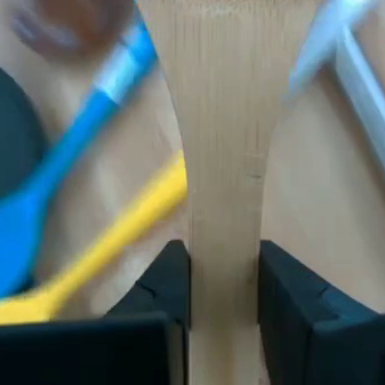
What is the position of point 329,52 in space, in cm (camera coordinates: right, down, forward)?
(7.1, -7.3, 19.1)

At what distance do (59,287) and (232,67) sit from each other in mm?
136

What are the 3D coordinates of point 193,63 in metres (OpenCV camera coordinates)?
(0.000, -0.029, 0.084)

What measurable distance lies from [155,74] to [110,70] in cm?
2.6

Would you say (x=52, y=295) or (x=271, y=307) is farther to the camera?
(x=52, y=295)

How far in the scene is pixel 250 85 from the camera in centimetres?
8.5

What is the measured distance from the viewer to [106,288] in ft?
0.651

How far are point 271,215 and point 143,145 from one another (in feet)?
0.261

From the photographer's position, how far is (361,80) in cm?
18.4

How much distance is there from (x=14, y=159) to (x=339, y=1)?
0.191m

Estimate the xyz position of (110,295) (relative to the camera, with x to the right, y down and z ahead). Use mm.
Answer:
(-44, 55, 198)

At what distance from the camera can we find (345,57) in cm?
18.8

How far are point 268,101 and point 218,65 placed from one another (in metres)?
0.014

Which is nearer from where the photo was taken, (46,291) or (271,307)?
(271,307)

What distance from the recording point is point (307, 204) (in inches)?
7.53

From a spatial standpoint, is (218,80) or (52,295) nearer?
(218,80)

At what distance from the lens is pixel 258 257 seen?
95mm

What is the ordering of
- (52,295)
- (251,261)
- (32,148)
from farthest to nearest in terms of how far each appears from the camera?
(32,148)
(52,295)
(251,261)

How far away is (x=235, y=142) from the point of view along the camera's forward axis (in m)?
0.089

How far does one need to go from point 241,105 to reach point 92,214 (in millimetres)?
140

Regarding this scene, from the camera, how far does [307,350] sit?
67 millimetres

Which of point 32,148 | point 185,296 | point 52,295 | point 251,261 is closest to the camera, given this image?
point 185,296

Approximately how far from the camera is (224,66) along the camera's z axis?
0.276 ft
